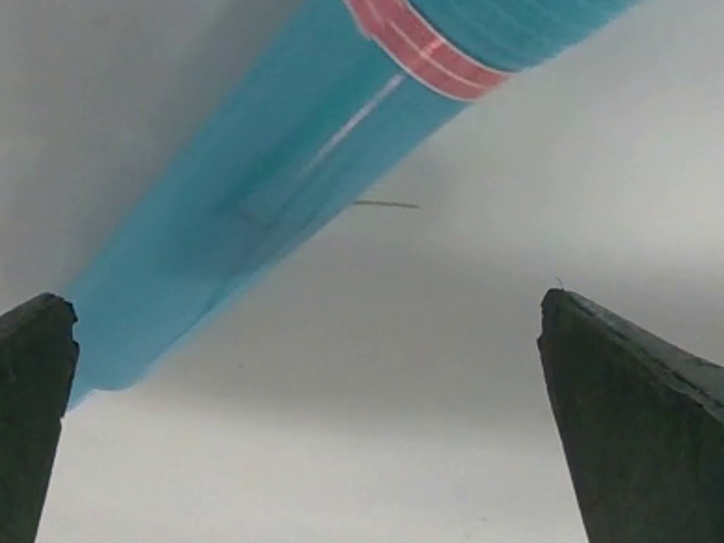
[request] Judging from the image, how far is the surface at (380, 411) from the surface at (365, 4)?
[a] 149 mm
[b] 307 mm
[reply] a
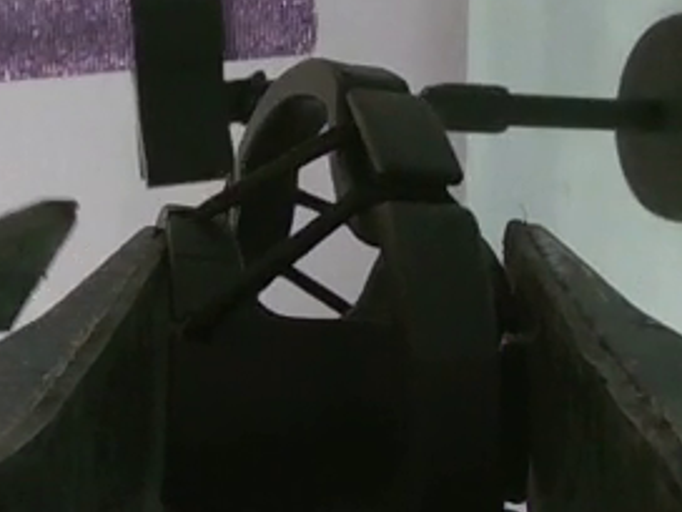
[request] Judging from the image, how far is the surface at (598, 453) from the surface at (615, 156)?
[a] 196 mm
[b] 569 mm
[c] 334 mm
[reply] b
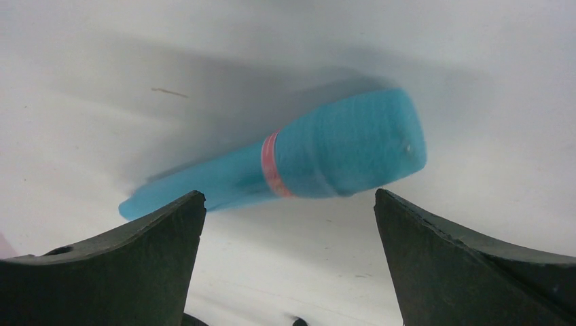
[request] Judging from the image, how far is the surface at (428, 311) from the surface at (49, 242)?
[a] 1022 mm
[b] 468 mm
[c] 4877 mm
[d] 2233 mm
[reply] b
